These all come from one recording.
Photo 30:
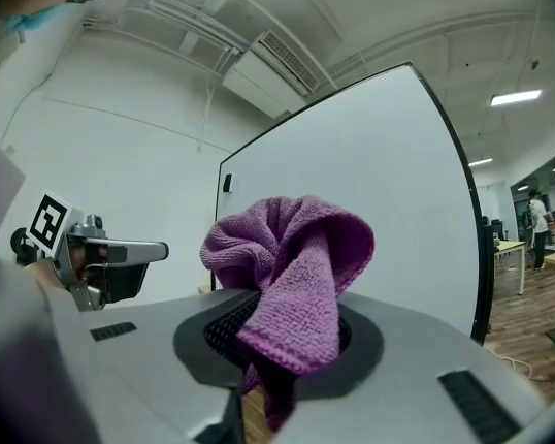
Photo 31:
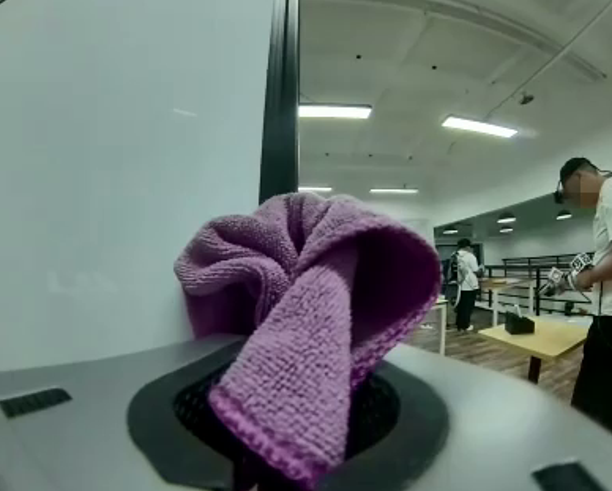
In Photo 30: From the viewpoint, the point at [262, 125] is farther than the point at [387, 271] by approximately one hundred sixty-two centimetres.
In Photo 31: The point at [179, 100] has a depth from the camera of twelve centimetres.
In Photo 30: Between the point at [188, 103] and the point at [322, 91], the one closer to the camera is the point at [188, 103].
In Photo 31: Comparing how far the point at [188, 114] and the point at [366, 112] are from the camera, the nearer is the point at [188, 114].
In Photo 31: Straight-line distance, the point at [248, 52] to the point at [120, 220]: fourteen centimetres.
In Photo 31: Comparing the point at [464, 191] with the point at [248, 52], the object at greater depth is the point at [464, 191].
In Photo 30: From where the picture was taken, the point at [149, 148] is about one hundred three centimetres away.
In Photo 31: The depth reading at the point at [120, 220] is twelve centimetres.
